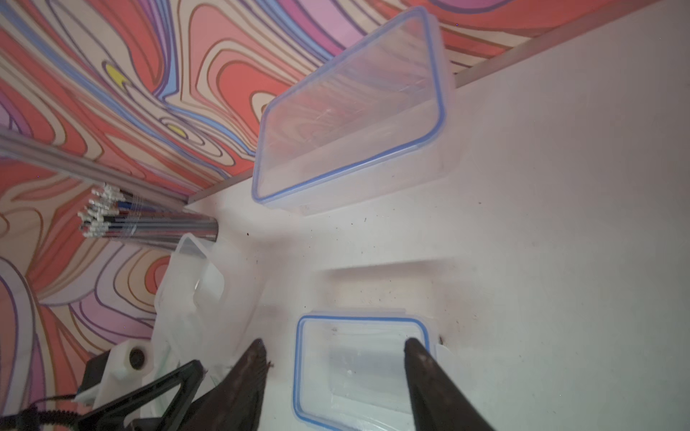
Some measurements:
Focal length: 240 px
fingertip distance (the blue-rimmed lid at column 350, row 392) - 8 in.
